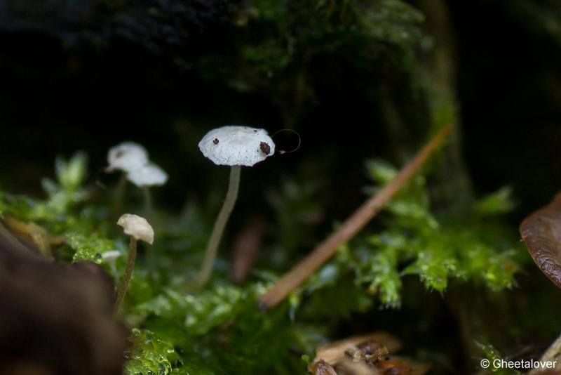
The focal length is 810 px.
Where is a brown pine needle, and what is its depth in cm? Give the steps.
Pixel: (349, 226)
Edge pixels: (262, 307), (450, 129)
Apparent span = sqrt((450 - 262)^2 + (307 - 129)^2) = 259 px
Physical span ≈ 4.2 cm
Depth = focal length * physical span / apparent span = 810 * 4.2 / 259 = 13.1 cm
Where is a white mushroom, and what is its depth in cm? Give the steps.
Pixel: (233, 156)
Edge pixels: (200, 286), (242, 127)
Apparent span = sqrt((242 - 200)^2 + (286 - 127)^2) = 164 px
Physical span ≈ 2.2 cm
Depth = focal length * physical span / apparent span = 810 * 2.2 / 164 = 10.9 cm
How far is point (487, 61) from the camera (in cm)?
16.3
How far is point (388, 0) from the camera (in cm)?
13.0
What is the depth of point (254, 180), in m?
0.159
